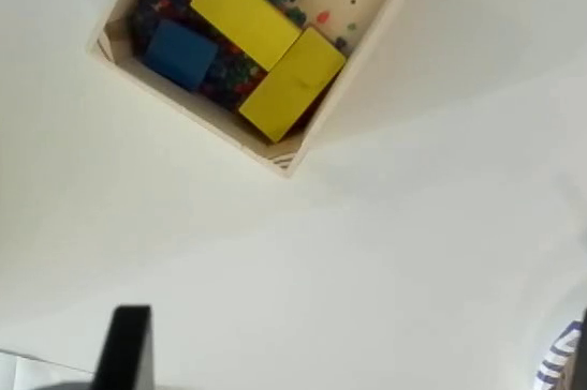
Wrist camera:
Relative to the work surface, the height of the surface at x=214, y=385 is 0 cm.
